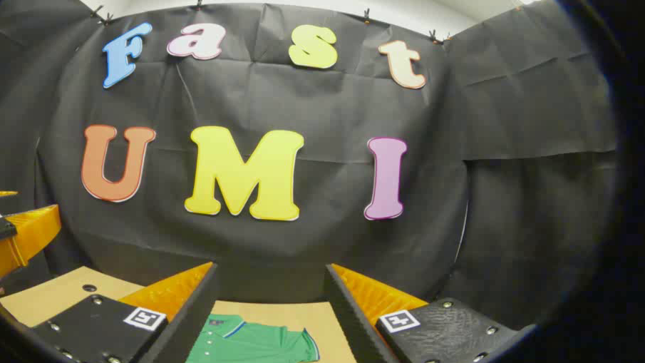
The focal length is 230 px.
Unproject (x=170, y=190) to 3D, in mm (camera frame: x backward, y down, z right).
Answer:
(-579, 40, -453)

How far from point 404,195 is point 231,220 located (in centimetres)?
58.4

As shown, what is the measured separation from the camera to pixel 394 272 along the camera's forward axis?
30.80 inches

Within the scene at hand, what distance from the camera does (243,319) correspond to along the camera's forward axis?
1.785 feet

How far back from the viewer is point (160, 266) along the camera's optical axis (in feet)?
1.811

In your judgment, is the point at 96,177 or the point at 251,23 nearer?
the point at 96,177

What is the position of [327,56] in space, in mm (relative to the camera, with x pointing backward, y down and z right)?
(-746, -529, 43)

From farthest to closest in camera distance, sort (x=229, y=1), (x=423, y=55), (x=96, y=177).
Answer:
(x=423, y=55)
(x=229, y=1)
(x=96, y=177)

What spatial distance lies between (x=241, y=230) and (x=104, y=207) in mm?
492

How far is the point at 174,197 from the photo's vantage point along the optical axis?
0.583 m

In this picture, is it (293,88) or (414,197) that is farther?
(414,197)

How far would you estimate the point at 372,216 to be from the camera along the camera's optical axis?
740 mm

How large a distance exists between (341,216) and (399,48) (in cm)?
84.8

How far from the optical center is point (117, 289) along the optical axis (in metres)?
0.441

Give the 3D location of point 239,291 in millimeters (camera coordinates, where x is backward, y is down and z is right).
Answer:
(-638, 420, -249)

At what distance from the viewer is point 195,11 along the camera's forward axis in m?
0.583

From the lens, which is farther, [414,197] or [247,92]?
[414,197]

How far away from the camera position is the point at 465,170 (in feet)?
2.711

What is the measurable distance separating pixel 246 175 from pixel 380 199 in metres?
0.438

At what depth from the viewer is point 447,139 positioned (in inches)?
32.55

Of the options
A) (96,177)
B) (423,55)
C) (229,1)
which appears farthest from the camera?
(423,55)

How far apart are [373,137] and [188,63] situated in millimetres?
709

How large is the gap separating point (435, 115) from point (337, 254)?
0.709 meters
